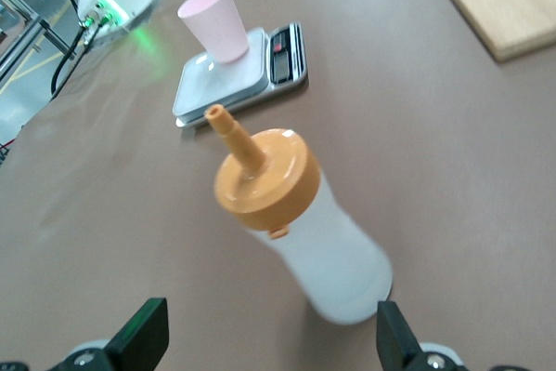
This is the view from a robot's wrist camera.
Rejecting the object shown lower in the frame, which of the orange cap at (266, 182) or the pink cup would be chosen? the pink cup
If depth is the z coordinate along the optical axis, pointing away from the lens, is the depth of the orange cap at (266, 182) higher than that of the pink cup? no
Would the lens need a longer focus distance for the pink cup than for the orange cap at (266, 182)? yes
